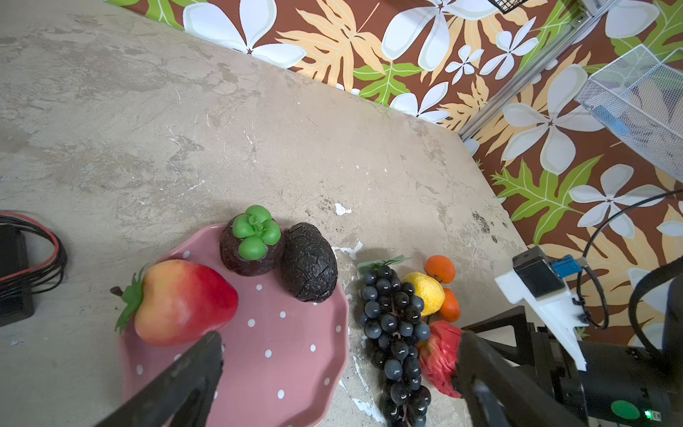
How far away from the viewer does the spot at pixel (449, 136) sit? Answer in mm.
About 758 millimetres.
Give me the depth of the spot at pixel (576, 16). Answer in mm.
About 594 millimetres.
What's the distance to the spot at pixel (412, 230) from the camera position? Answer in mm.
About 434 millimetres.
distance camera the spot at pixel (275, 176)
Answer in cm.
About 34.7 centimetres.
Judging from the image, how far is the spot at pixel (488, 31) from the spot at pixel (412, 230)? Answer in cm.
About 52.0 centimetres.
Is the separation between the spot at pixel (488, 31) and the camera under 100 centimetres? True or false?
True.
